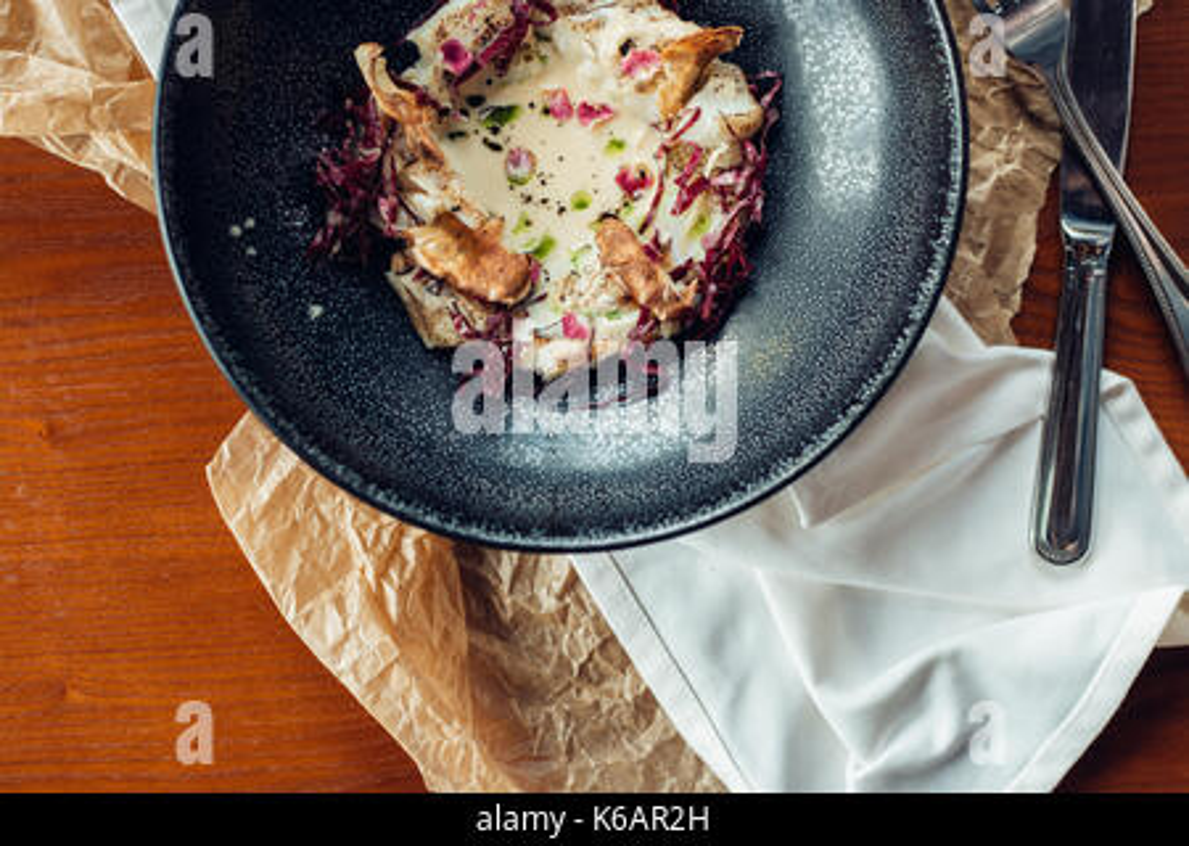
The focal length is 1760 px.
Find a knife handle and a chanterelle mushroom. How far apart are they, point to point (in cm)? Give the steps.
Knife handle: pixel (1074, 411), depth ≈ 56.2 cm
Chanterelle mushroom: pixel (471, 260), depth ≈ 53.6 cm
Gap in the image plane ≈ 19.5 cm
Depth gap = 56.2 - 53.6 = 2.6 cm
Straight-line distance = √(gap in the image plane² + depth gap²) = √(19.5² + 2.6²) = 19.7 cm
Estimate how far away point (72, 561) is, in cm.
57.9
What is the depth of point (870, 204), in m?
0.528
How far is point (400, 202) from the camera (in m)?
0.547
